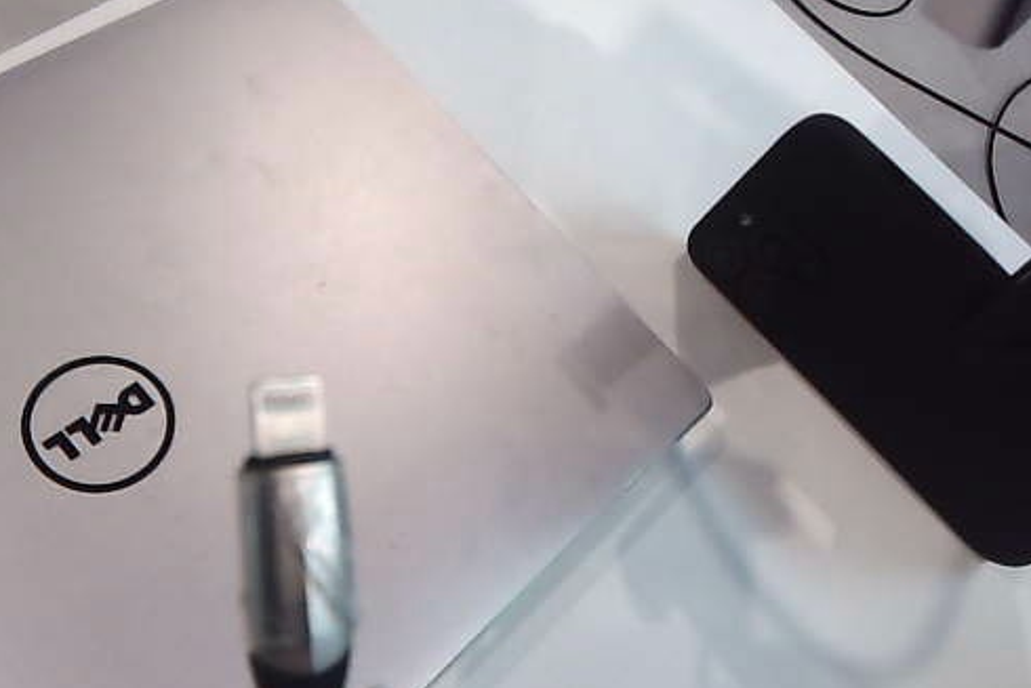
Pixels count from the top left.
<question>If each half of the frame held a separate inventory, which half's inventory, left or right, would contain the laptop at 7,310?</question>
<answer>left</answer>
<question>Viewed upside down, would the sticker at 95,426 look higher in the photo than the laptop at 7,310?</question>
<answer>yes</answer>
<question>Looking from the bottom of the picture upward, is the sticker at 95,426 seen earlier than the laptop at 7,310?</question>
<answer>yes</answer>
